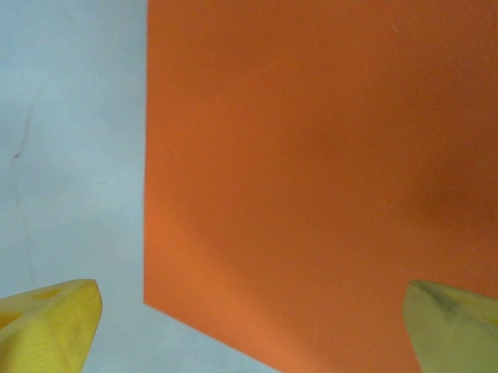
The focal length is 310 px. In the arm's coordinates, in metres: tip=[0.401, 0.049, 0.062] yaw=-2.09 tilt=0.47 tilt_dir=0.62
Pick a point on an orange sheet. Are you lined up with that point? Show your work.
Orange sheet: at (322, 171)
Spot straight below the gripper: (296, 237)
Gap right in the image ≈ 0.009 m
Gap up in the image ≈ 0.031 m
Image right, in the arm's axes = (cos(yaw), sin(yaw)) = (cos(-2.09), sin(-2.09)) = (-0.496, -0.868)
Image up, in the arm's axes = (-sin(yaw), cos(yaw)) = (0.868, -0.496)
Move = gap right * image right + gap up * image up = 0.009 * (-0.496, -0.868) + 0.031 * (0.868, -0.496) = (0.022, -0.023) m
Target = tip + move = (0.401, 0.049) + (0.022, -0.023) = (0.423, 0.026) m
Distance to move = sqrt(0.022^2 + (-0.023)^2) = 0.032 m
Lined up (within 0.02 m)? 0.032 >= 0.02, so no
